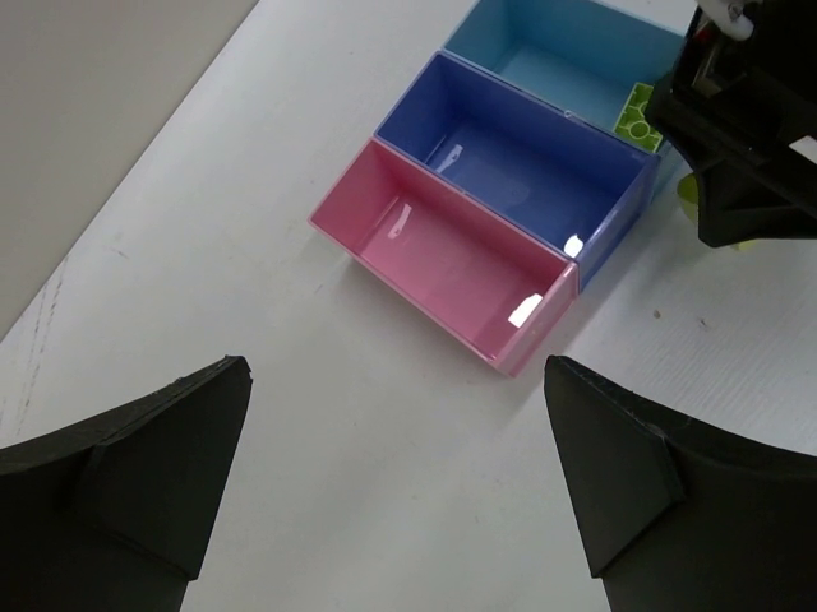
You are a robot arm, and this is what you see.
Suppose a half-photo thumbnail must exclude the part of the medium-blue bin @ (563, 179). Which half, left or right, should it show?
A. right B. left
B

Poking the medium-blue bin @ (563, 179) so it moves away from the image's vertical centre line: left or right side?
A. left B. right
A

